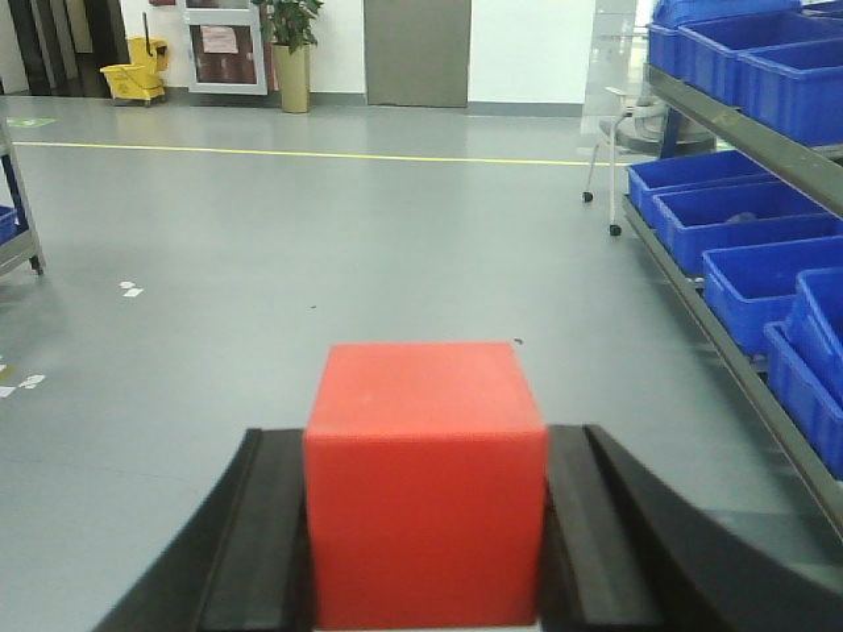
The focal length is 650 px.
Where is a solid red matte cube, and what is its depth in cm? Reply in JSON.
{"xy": [426, 435], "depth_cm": 8.7}
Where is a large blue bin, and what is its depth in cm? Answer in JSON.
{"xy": [751, 279], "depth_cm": 183.7}
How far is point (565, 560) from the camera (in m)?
0.087
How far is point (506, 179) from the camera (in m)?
3.651
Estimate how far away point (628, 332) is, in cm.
214.7
